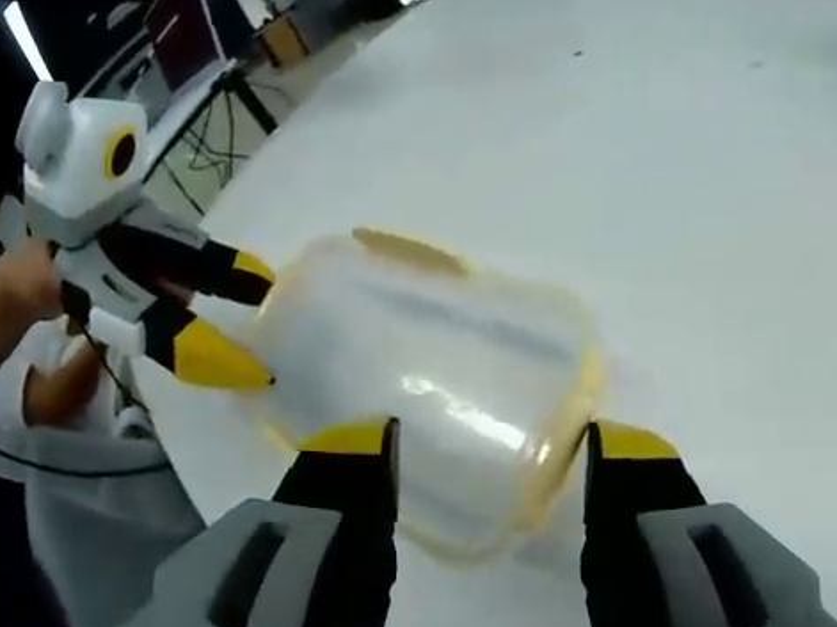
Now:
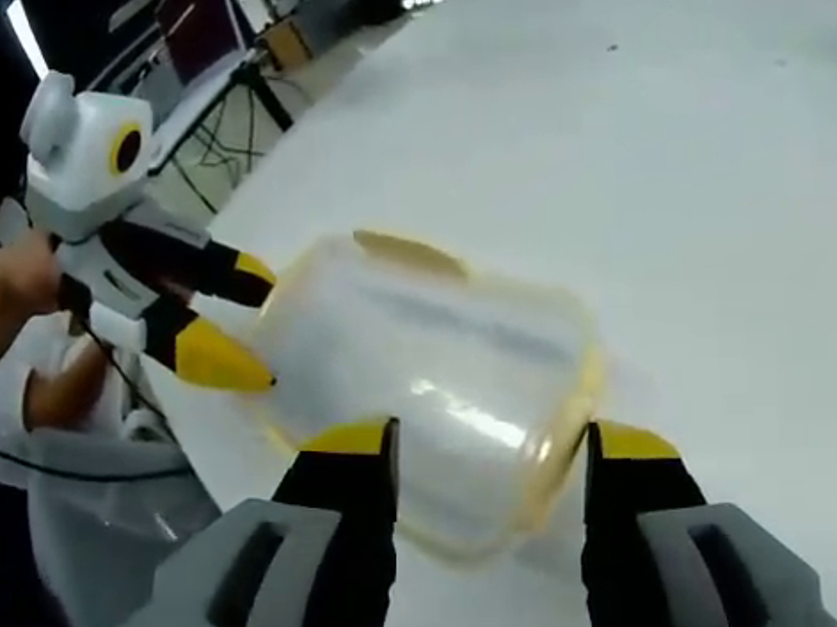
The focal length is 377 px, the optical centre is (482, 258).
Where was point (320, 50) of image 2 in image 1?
[317, 46]
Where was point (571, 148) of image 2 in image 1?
[521, 164]
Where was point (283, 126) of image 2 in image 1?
[267, 130]
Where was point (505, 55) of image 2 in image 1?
[474, 63]
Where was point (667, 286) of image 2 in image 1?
[597, 316]
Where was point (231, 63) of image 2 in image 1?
[213, 72]
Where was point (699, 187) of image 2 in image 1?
[648, 207]
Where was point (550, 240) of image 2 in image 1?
[486, 263]
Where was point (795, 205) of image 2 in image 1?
[755, 226]
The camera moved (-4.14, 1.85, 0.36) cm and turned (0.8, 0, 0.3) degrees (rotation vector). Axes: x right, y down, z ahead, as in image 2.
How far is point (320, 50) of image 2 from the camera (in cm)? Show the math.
Match in image 1: (317, 46)
Lens distortion: too large to triangulate
Depth by eye ≈ 396.8 cm
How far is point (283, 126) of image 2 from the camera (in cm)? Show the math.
Match in image 1: (267, 130)
Lens distortion: too large to triangulate
Depth by eye ≈ 75.0 cm
